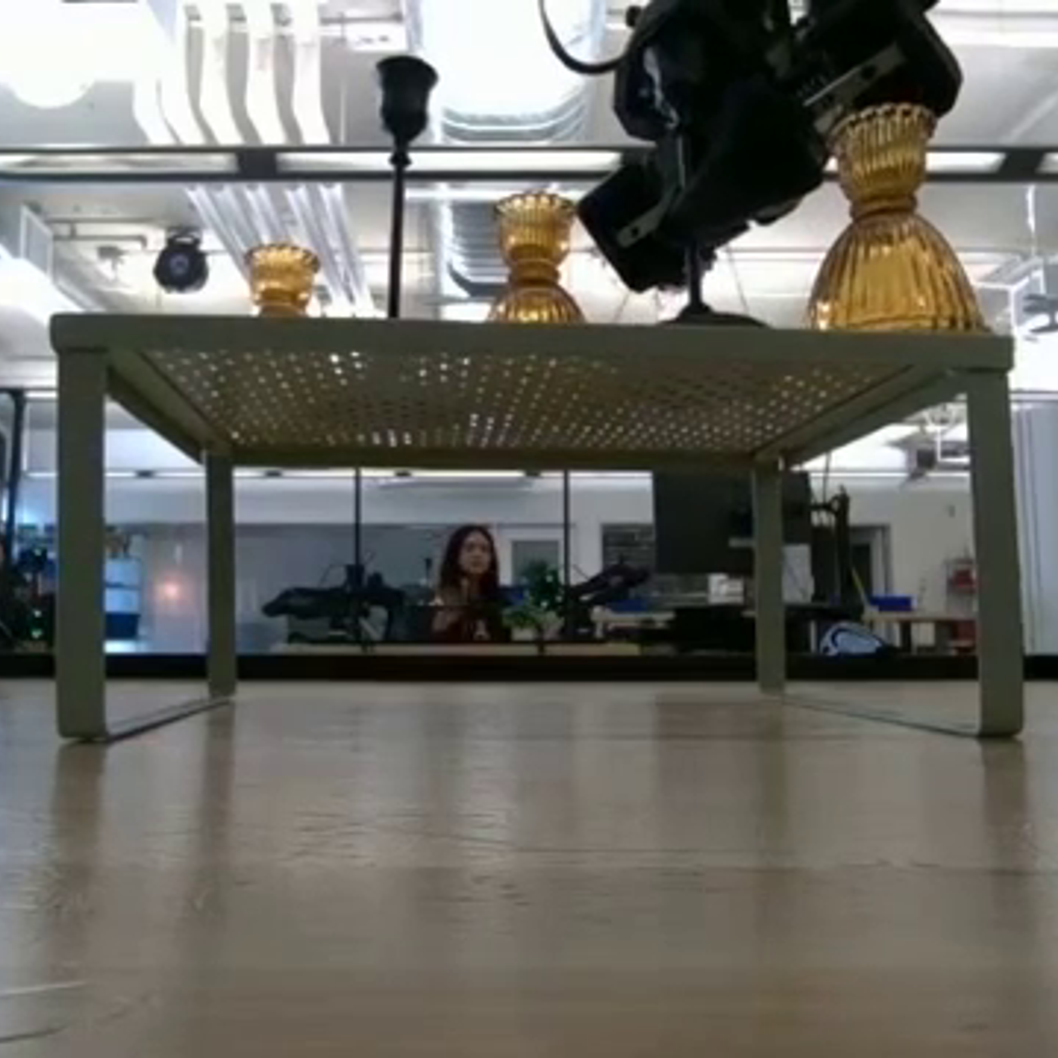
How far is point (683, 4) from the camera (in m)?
0.436
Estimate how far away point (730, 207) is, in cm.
42.3
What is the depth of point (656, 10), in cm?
45.4
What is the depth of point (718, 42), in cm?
44.8
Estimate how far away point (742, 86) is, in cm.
42.5
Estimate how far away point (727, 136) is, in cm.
42.6
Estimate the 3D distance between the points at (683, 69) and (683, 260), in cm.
9.3
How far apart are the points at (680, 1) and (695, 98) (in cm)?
5.0
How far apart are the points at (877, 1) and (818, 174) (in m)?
0.070
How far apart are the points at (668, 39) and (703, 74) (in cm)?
2.4
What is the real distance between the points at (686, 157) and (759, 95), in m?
0.042
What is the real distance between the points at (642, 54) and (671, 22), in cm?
2.1
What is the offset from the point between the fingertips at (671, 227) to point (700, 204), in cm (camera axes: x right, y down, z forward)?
1.3, -1.1, 0.2
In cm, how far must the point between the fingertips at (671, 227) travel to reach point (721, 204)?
2.7
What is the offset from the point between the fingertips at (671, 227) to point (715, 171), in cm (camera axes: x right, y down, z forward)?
2.1, -2.7, 0.7
